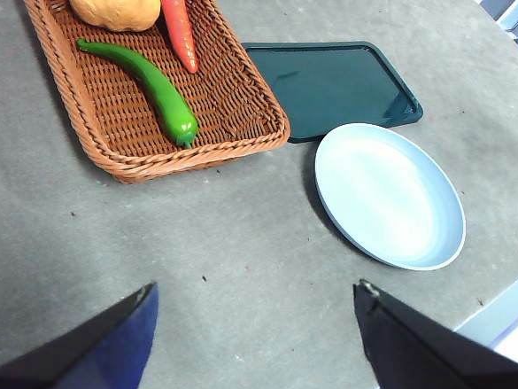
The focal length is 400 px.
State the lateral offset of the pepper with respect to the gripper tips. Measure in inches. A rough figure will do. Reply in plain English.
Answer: Probably 4 inches left.
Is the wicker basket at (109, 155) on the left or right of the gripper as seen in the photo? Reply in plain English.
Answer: Should be left.
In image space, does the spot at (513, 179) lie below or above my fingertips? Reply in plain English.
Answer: The spot at (513, 179) appears above the fingertips in the photo.
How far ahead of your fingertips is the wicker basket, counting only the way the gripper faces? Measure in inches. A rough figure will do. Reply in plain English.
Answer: 7 inches along the approach axis.
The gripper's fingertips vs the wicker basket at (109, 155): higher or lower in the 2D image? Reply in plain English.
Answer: In the 2D image, the gripper's fingertips appear lower than the wicker basket at (109, 155).
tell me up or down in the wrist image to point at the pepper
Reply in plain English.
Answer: Up, in the camera frame.
